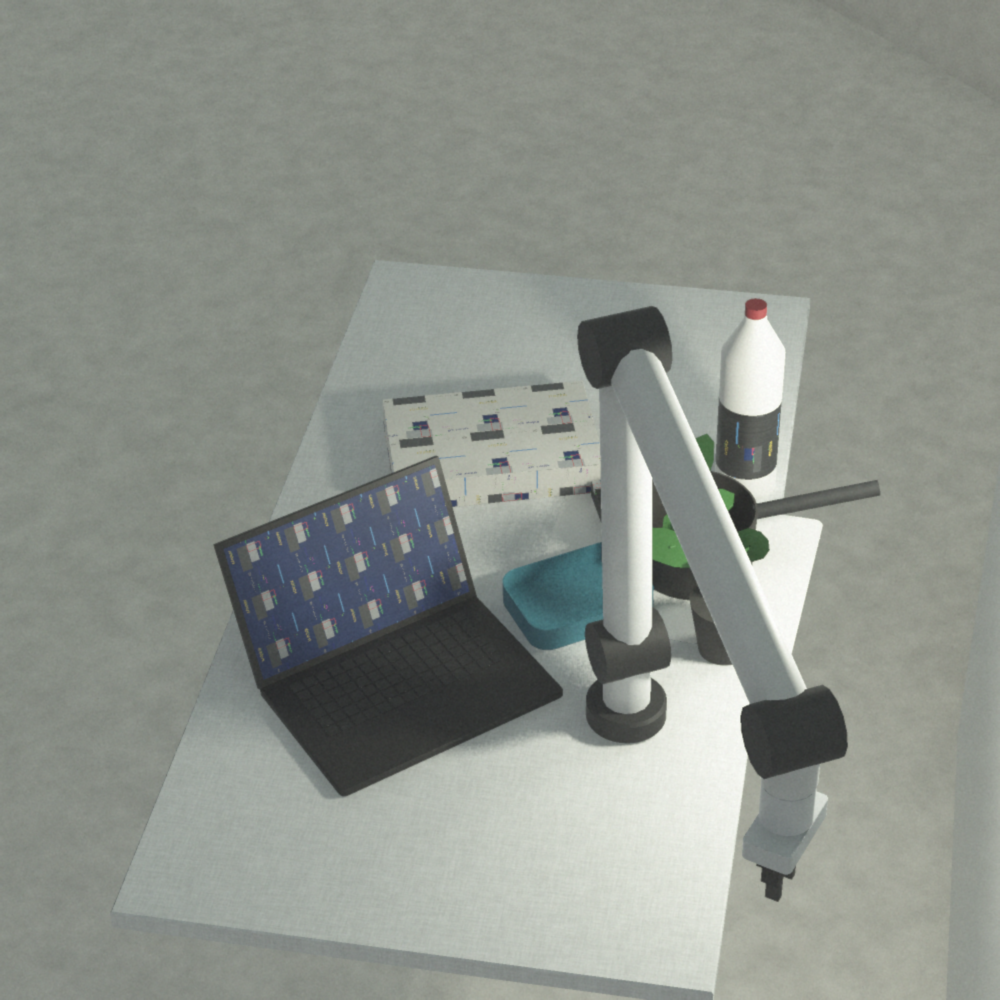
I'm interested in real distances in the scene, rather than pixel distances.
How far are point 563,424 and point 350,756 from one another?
2.252 ft

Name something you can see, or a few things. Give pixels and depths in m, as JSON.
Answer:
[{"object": "box", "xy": [499, 441], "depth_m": 3.309}, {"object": "bottle", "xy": [750, 402], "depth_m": 3.164}]

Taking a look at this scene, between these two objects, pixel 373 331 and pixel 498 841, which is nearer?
pixel 498 841

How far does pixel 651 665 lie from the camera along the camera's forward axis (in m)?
2.847

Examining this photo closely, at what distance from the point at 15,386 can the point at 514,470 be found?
2165 mm

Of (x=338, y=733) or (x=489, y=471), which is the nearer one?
(x=338, y=733)

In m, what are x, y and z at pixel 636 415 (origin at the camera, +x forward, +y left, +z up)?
(2.543, -0.151, 0.094)

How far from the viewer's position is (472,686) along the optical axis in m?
2.978

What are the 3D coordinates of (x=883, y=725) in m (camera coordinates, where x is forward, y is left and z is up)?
(4.244, -0.710, -0.418)

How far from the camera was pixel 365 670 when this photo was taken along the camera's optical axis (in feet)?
9.853

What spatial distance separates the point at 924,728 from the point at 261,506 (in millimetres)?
1447

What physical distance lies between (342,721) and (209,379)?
2.298m

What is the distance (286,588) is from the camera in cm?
297.9

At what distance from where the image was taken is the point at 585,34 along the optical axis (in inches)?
248.85

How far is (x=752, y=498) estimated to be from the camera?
3.133 m

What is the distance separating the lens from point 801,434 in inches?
193.82

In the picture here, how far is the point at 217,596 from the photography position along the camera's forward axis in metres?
4.555

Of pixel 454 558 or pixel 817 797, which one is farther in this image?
pixel 454 558
